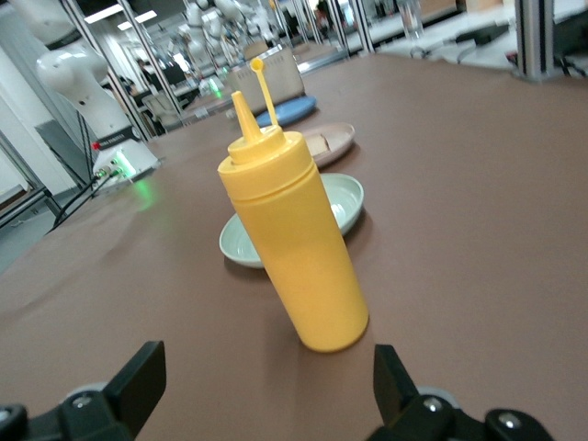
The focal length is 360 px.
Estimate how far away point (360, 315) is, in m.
0.276
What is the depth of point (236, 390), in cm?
28.0
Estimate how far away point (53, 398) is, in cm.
35.4
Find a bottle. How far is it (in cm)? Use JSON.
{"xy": [270, 176], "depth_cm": 20.5}
